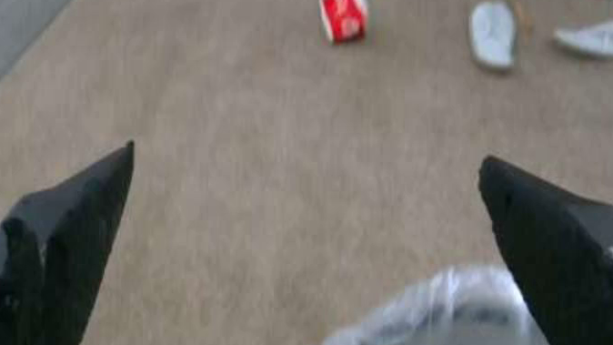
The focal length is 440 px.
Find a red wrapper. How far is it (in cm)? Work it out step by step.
Pixel: (342, 6)
Opposite edges: (323, 23), (367, 6)
Size in the image = sqrt((367 - 323)^2 + (23 - 6)^2) = 47 px
Physical size ≈ 10.2 cm
Depth = focal length * physical size / size in the image = 440 * 10.2 / 47 = 95.5 cm
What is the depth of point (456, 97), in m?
0.875
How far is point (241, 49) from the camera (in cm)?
95.9
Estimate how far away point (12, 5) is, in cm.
106.3
